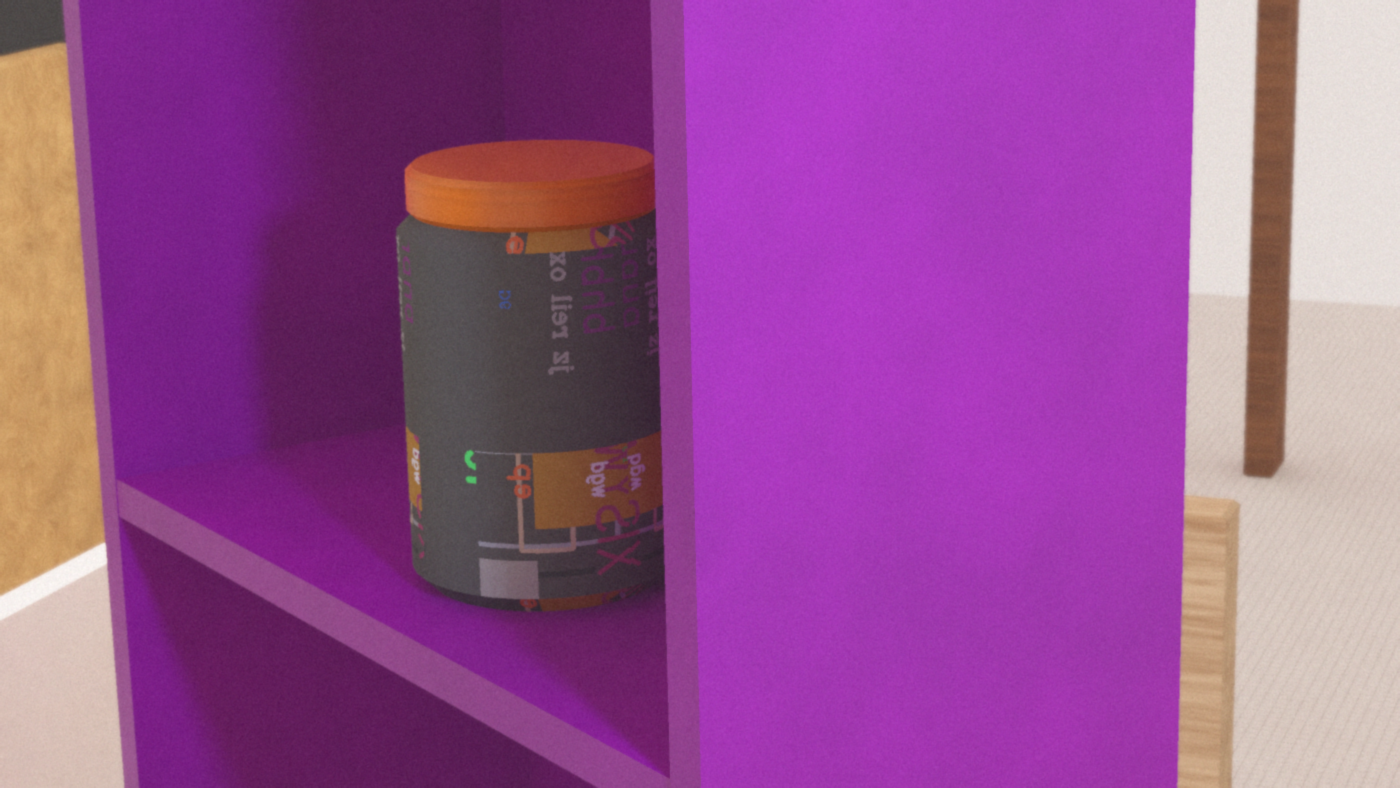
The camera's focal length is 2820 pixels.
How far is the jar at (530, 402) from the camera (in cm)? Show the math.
True size ≈ 14.6 cm
Endpoints: (524, 140), (535, 610)
Apparent size = √((535 - 524)² + (610 - 140)²) = 470 px
Depth = focal length · true size / apparent size = 2820 · 14.6 / 470 = 87.6 cm
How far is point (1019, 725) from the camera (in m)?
0.770
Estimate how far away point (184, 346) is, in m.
1.004
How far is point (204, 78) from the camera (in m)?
0.988
